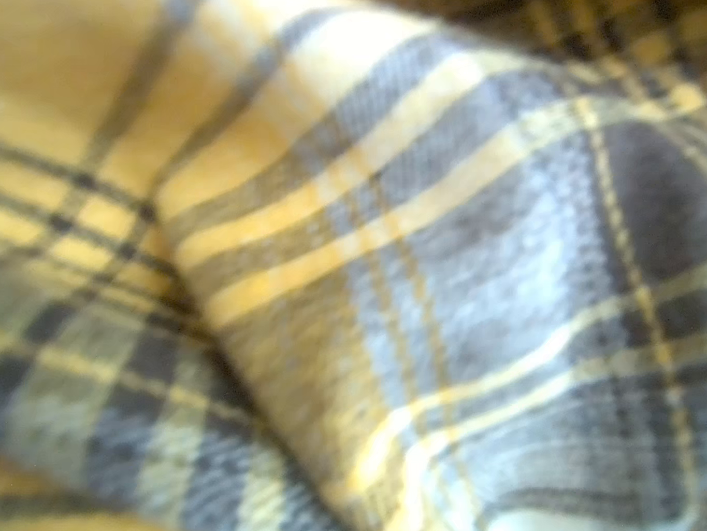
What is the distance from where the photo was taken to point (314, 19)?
0.06 m

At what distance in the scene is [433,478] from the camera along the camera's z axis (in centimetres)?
7.7

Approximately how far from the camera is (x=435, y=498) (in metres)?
0.07

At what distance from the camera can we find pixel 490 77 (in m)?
0.06

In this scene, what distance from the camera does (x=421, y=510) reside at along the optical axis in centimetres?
6.5

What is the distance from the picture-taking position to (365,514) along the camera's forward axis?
67 millimetres

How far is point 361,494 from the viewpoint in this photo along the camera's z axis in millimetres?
71
